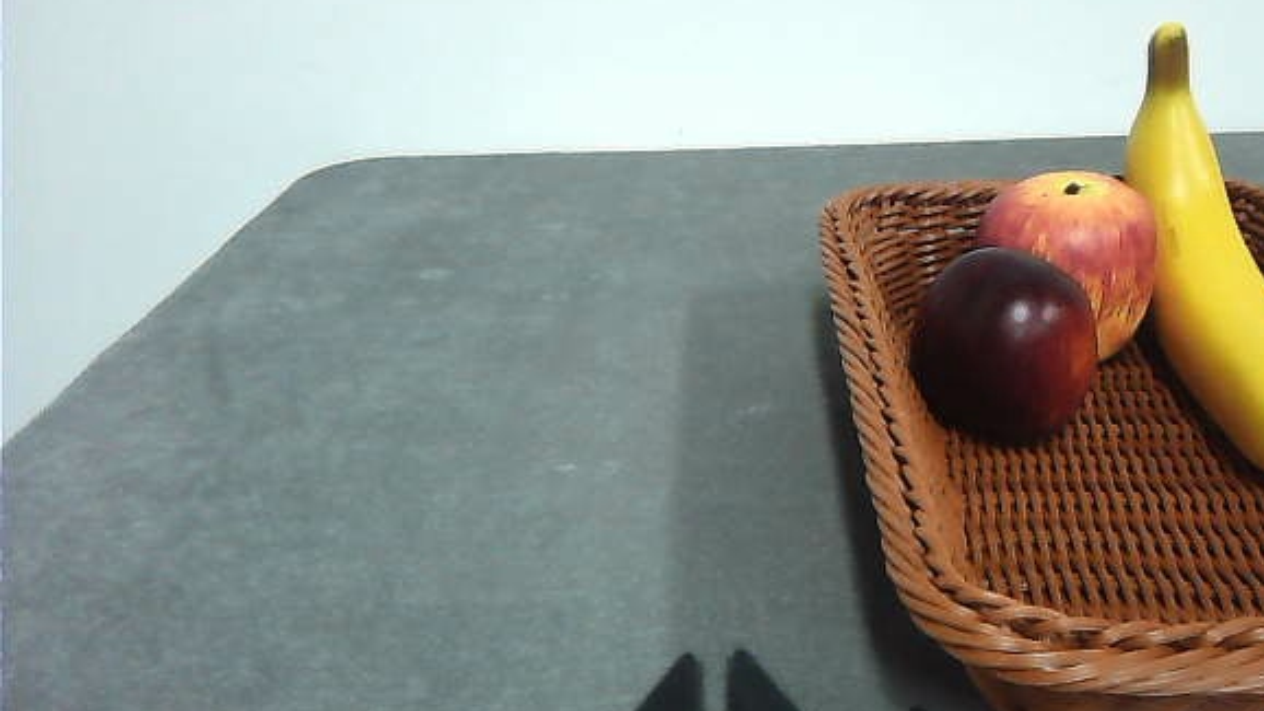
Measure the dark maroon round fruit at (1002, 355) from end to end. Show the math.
True size ≈ 6.2 cm
Endpoints: (983, 433), (1028, 255)
Size in the image = √((1028 - 983)² + (433 - 255)²) = 184 px
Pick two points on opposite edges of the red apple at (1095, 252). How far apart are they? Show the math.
True size ≈ 6.6 cm
Endpoints: (1020, 181), (1147, 301)
Size in the image = √((1147 - 1020)² + (301 - 181)²) = 175 px
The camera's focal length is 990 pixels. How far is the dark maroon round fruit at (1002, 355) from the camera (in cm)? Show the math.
Distance = focal length × true size / size in the image = 990 × 6.2 / 184 = 33.4 cm
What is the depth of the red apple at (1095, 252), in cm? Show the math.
Distance = focal length × true size / size in the image = 990 × 6.6 / 175 = 37.3 cm
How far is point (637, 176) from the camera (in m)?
0.67
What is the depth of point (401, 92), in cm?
69.4
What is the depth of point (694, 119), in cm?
70.4
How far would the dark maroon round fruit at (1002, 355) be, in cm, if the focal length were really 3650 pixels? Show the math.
Distance = focal length × true size / size in the image = 3650 × 6.2 / 184 = 123.0 cm
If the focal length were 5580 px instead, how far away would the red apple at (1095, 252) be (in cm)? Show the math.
Distance = focal length × true size / size in the image = 5580 × 6.6 / 175 = 210.4 cm
